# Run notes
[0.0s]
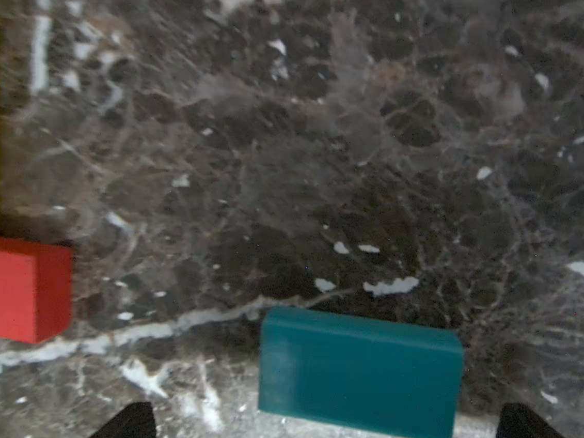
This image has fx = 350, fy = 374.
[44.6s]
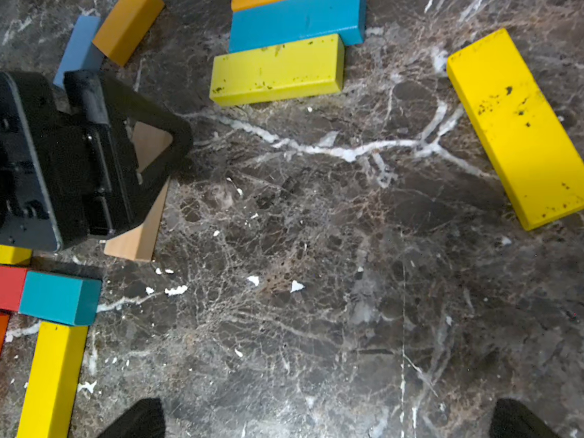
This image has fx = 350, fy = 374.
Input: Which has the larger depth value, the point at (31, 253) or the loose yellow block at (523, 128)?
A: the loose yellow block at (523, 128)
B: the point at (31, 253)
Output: B
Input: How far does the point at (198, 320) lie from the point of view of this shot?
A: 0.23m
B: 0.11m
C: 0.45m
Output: A
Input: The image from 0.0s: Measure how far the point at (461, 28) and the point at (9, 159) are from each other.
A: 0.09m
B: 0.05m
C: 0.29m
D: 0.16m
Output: D
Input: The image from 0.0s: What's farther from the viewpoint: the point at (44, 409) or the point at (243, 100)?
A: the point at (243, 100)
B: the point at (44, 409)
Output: B
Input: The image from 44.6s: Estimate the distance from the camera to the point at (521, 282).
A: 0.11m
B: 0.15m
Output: B
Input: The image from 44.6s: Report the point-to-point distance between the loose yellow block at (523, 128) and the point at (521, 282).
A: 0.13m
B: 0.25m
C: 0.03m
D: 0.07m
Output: D
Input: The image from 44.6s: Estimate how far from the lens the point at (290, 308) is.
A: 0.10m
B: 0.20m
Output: B
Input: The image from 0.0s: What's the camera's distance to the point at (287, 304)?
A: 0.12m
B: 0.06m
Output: A
